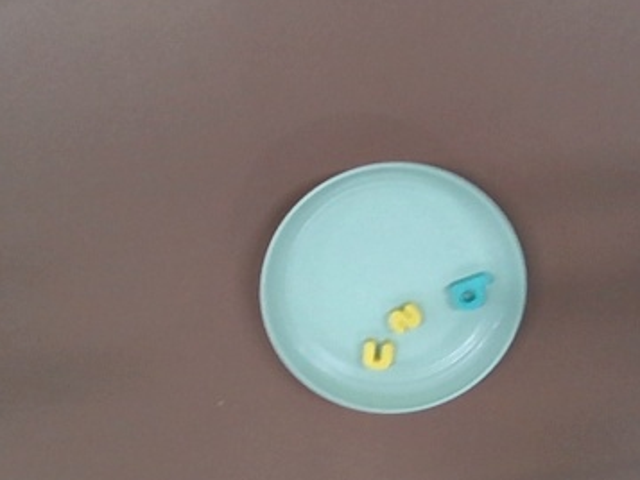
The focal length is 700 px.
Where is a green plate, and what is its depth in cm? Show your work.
Location: (380, 240)
Opposite edges: (260, 288), (526, 288)
Size in the image = 526 - 260 = 266 px
Physical size ≈ 19.8 cm
Depth = focal length * physical size / size in the image = 700 * 19.8 / 266 = 52.1 cm
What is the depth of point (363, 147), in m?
0.508
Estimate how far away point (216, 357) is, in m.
0.554
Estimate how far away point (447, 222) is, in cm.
52.5
